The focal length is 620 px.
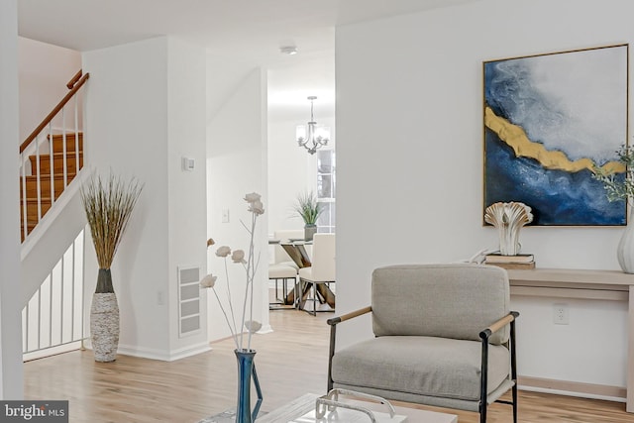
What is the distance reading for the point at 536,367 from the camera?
396cm

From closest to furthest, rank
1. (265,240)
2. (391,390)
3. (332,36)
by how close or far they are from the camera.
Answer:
(391,390)
(332,36)
(265,240)

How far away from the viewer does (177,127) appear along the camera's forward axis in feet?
16.8

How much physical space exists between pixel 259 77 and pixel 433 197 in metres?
2.58

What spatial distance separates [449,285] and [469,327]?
0.24 meters

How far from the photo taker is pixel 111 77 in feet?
17.6

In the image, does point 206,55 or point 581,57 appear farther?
point 206,55

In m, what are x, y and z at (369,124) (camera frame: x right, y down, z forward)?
(0.39, -0.64, 4.54)

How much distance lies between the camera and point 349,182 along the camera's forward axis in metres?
4.63

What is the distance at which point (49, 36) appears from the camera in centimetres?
499

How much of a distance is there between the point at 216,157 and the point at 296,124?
323 centimetres

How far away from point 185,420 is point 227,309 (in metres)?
2.92

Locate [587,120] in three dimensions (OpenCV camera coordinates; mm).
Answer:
(1646, -554, 3742)

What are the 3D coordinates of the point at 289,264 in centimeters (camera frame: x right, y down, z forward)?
(-35, 68, 782)

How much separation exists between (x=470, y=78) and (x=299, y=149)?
524 centimetres

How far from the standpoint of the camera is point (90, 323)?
498 cm

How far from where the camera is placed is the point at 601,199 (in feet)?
12.2

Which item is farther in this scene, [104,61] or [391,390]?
[104,61]

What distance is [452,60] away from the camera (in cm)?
423

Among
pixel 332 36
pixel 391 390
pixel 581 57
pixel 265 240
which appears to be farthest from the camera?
pixel 265 240

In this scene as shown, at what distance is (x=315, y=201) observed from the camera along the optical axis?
901 centimetres

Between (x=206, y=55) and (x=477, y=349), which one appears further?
(x=206, y=55)

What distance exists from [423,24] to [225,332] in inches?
134
